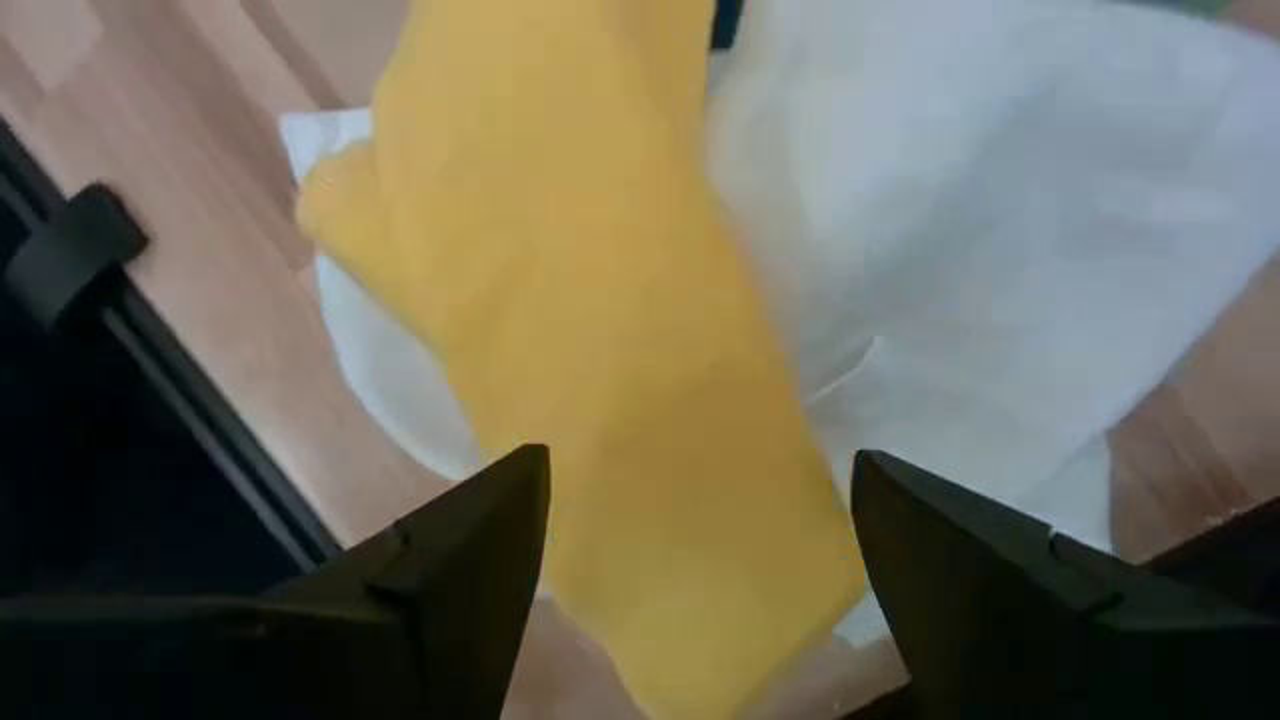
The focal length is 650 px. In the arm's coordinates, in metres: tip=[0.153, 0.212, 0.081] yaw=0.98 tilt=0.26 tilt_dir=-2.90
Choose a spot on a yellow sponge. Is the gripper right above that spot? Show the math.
Yellow sponge: pixel (601, 299)
Spot straight below the gripper: (716, 428)
Gap right in the picture: about -0.025 m
Gap up in the picture: about 0.027 m
Picture right, in the arm's axes = (cos(yaw), sin(yaw)) = (cos(0.98), sin(0.98)) = (0.557, 0.830)
Picture up, in the arm's axes = (-sin(yaw), cos(yaw)) = (-0.830, 0.557)
Move = gap right * picture right + gap up * picture up = -0.025 * (0.557, 0.830) + 0.027 * (-0.830, 0.557) = (-0.036, -0.006) m
Goal = tip + move = (0.153, 0.212) + (-0.036, -0.006) = (0.117, 0.206) m
Length of the move = sqrt((-0.036)^2 + (-0.006)^2) = 0.036 m
Lined up (within 0.02 m)? 0.036 >= 0.02, so no
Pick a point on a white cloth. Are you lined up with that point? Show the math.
White cloth: pixel (1001, 221)
Spot straight below the gripper: (716, 428)
Gap right in the picture: about 0.056 m
Gap up in the picture: about 0.042 m
Picture right, in the arm's axes = (cos(yaw), sin(yaw)) = (cos(0.98), sin(0.98)) = (0.557, 0.830)
Picture up, in the arm's axes = (-sin(yaw), cos(yaw)) = (-0.830, 0.557)
Move = gap right * picture right + gap up * picture up = 0.056 * (0.557, 0.830) + 0.042 * (-0.830, 0.557) = (-0.004, 0.070) m
Goal = tip + move = (0.153, 0.212) + (-0.004, 0.070) = (0.149, 0.282) m
Length of the move = sqrt((-0.004)^2 + 0.070^2) = 0.070 m
Lined up (within 0.02 m)? 0.070 >= 0.02, so no
